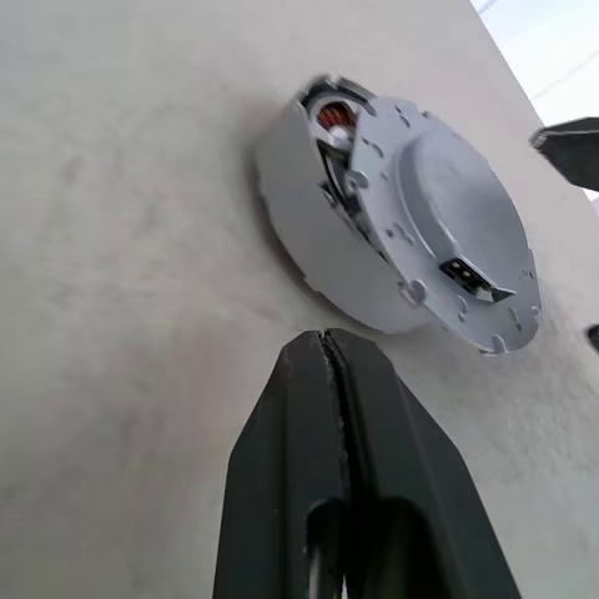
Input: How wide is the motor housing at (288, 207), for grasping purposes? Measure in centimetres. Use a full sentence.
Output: The span of the motor housing at (288, 207) from edge to edge is 11.9 cm.
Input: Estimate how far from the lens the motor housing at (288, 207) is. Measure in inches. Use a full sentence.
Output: In this image, the depth of the motor housing at (288, 207) is roughly 6.6 in.
